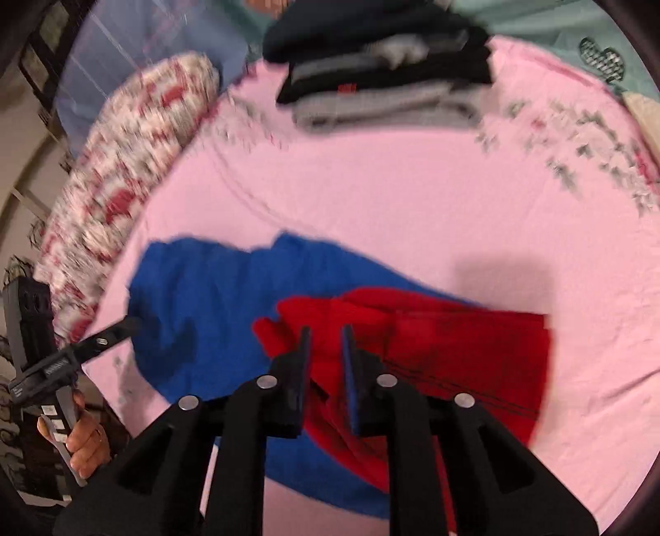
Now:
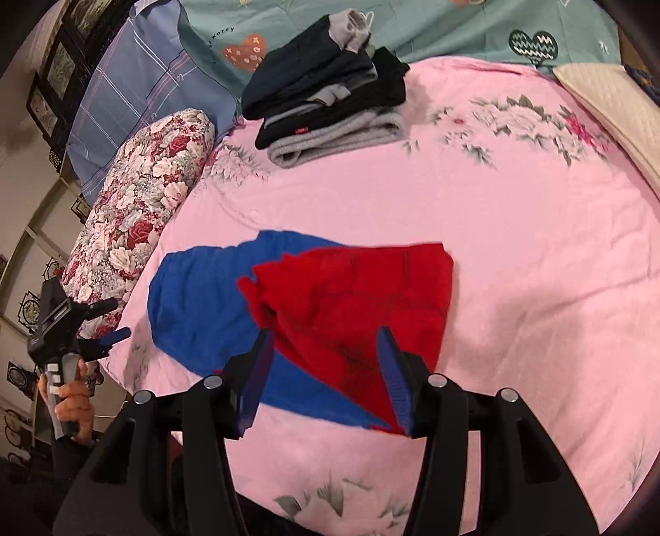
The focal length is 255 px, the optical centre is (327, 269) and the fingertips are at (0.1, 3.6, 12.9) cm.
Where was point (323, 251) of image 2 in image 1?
[383, 295]
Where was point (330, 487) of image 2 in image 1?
out of view
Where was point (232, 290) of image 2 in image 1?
[240, 321]
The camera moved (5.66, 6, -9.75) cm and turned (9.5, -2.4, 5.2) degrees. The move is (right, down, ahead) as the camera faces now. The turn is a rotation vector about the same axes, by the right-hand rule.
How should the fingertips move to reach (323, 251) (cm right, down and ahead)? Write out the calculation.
In image 1: (383, 295)
Lens distortion: small
Corrected for the turn = (383, 295) rotated by (-9.5, 2.4, -5.2) degrees = (400, 333)
Disparity in y = 333 - 251 = 82 px
Pixels from centre = 333 - 269 = 64 px
Depth = (focal length * move down - pixels from centre * move ahead) / disparity = (255 * 6 - 64 * (-9.75)) / 82 = (1530 - (-624)) / 82 = 2154 / 82 = 26.3 cm
Right of the camera = (x - centre x) * depth / focal length = (323 - 327) * 26.3 / 255 = -0.4 cm
Down from the camera = (y - centre y) * depth / focal length = (251 - 269) * 26.3 / 255 = -1.9 cm
From the fingertips = (right, down, depth) - fingertips = (-0.4, -1.9, 26.3) - (0.1, 3.6, 12.9) = (-0.5, -5.5, 13.4) cm
Between the fingers? no
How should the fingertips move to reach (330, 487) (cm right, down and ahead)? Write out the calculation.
In image 1: out of view, so can't triangulate
Estimated depth ≈ 13.5 cm
Right of the camera ≈ 0.2 cm
Down from the camera ≈ 15.9 cm
From the fingertips = (right, down, depth) - fingertips = (0.2, 15.9, 13.5) - (0.1, 3.6, 12.9) = (0.1, 12.3, 0.6) cm
Between the fingers? no
